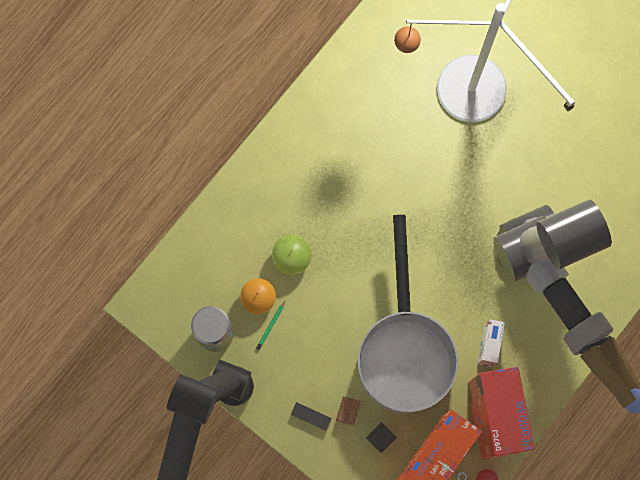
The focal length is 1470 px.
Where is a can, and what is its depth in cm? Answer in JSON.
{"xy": [212, 328], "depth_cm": 247.0}
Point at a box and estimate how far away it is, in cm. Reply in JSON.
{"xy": [491, 343], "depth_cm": 250.8}
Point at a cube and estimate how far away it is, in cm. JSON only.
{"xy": [381, 437], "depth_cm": 252.1}
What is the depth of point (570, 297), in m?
2.31
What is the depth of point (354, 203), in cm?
263.3
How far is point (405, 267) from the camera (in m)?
2.50
